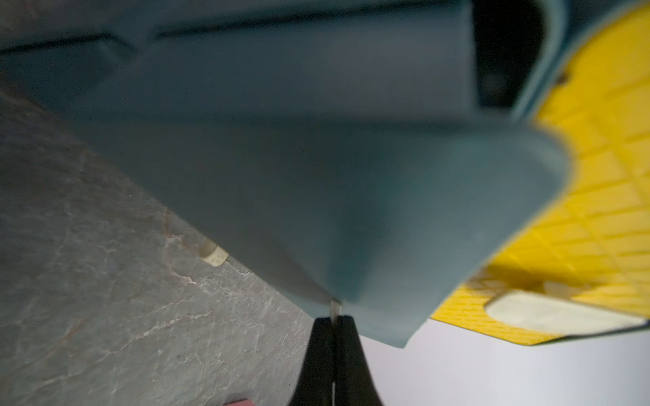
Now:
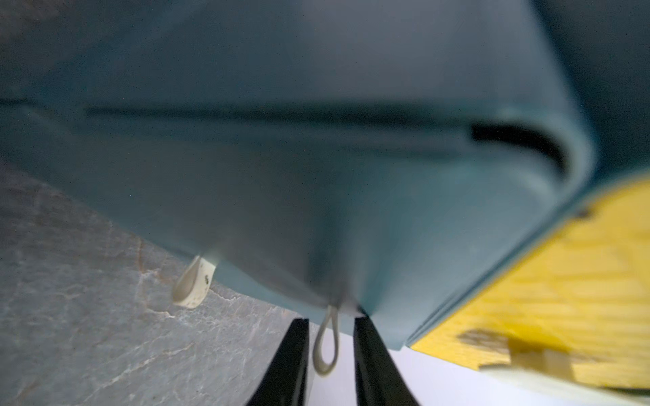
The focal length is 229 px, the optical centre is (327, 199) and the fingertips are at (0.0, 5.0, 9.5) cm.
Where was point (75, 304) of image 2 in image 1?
[112, 258]
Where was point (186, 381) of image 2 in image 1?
[206, 346]
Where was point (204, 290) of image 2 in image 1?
[223, 257]
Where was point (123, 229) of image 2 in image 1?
[151, 195]
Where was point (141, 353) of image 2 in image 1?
[167, 312]
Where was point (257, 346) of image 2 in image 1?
[269, 324]
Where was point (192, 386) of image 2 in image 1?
[211, 351]
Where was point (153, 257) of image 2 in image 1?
[177, 223]
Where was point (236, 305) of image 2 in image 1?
[250, 280]
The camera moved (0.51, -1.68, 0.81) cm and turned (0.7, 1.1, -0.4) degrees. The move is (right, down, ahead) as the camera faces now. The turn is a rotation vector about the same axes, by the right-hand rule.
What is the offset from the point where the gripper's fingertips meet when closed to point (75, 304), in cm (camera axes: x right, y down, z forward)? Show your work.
Match in image 1: (112, 258)
Lens distortion: small
Without the rotation = (112, 258) rotated by (-0.7, -1.1, 0.4) degrees = (102, 261)
Parallax in y = 261 - 304 = -43 px
Pixels from centre = 261 - 199 = 62 px
Depth = (focal length · move down - pixels from centre · move ahead) / parallax = (229 · (-1.68) - 62 · 0.81) / (-43) = (-384.72 - 50.22) / (-43) = -434.94 / (-43) = 10.1 cm
Right of the camera ≈ -11.2 cm
Down from the camera ≈ 4.4 cm
Offset = (right, down, depth) - fingertips = (-11.2, 4.4, 10.1) - (0.0, 5.0, 9.5) = (-11.2, -0.6, 0.6) cm
Would closing now pinch that exact spot? no
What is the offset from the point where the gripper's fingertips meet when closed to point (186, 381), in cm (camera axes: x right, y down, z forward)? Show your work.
Match in image 1: (206, 346)
Lens distortion: small
Without the rotation = (206, 346) rotated by (-0.7, -1.1, 0.4) degrees = (198, 351)
Parallax in y = 351 - 381 = -30 px
Pixels from centre = 351 - 199 = 152 px
Depth = (focal length · move down - pixels from centre · move ahead) / parallax = (229 · (-1.68) - 152 · 0.81) / (-30) = (-384.72 - 123.12) / (-30) = -507.84 / (-30) = 16.9 cm
Right of the camera ≈ -10.5 cm
Down from the camera ≈ 12.6 cm
Offset = (right, down, depth) - fingertips = (-10.5, 12.6, 16.9) - (0.0, 5.0, 9.5) = (-10.5, 7.6, 7.4) cm
Would closing now pinch that exact spot? no
